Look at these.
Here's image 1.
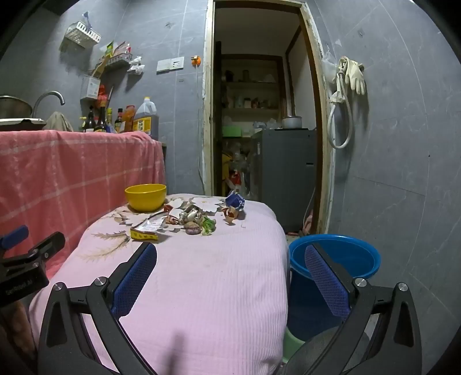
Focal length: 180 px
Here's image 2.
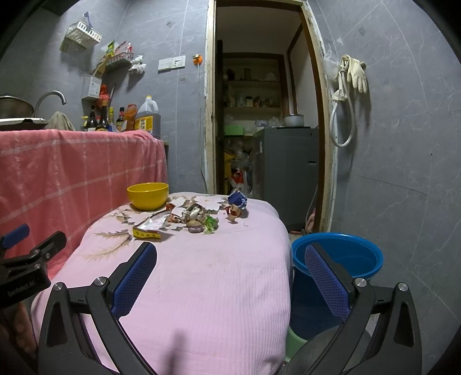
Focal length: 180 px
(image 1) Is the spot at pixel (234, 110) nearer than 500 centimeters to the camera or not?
yes
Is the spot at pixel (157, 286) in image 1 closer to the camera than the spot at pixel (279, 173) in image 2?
yes
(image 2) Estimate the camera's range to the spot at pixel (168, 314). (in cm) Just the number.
15.7
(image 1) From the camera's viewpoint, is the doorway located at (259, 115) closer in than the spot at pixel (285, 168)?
no
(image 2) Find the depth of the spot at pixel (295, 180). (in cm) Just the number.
130.4
